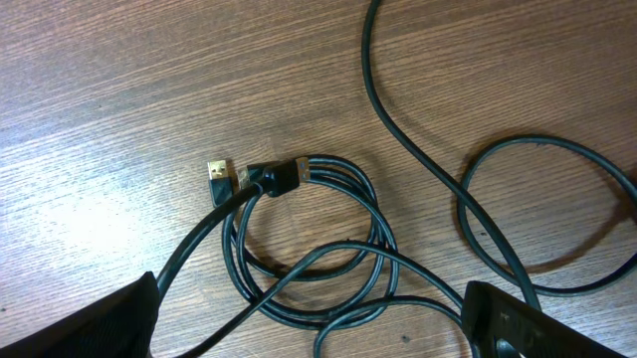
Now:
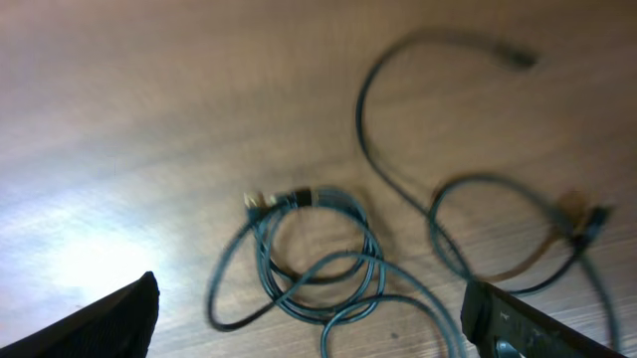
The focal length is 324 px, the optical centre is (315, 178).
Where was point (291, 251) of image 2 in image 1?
[272, 235]
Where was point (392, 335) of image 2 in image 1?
[403, 338]
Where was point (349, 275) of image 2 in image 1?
[351, 266]
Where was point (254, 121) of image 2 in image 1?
[216, 56]
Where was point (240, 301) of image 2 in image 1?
[209, 299]
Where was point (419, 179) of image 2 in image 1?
[447, 138]
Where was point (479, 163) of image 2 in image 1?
[530, 116]
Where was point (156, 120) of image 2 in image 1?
[75, 55]
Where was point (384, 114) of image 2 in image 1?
[402, 45]
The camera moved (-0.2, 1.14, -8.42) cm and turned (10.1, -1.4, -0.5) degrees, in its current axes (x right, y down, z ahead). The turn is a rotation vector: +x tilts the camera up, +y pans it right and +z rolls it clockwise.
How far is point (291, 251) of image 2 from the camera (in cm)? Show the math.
In image 1: (272, 235)
Lens distortion: small
Corrected for the turn = (272, 235) rotated by (-10.1, 1.4, 0.5) degrees = (277, 296)
Disparity in y = 296 − 251 = 45 px
Pixels from centre = 296 − 178 = 118 px
Depth = (focal length × move down − pixels from centre × move ahead) ÷ disparity = (324 × 1.14 − 118 × (-8.42)) ÷ 45 = (369.36 − (-993.56)) ÷ 45 = 1362.92 ÷ 45 = 30.3 cm
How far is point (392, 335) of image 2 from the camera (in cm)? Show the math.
In image 1: (403, 338)
Lens distortion: small
Corrected for the turn = (403, 338) rotated by (-10.1, 1.4, 0.5) degrees = (420, 419)
Disparity in y = 419 − 335 = 84 px
Pixels from centre = 419 − 178 = 241 px
Depth = (focal length × move down − pixels from centre × move ahead) ÷ disparity = (324 × 1.14 − 241 × (-8.42)) ÷ 84 = (369.36 − (-2029.22)) ÷ 84 = 2398.58 ÷ 84 = 28.6 cm
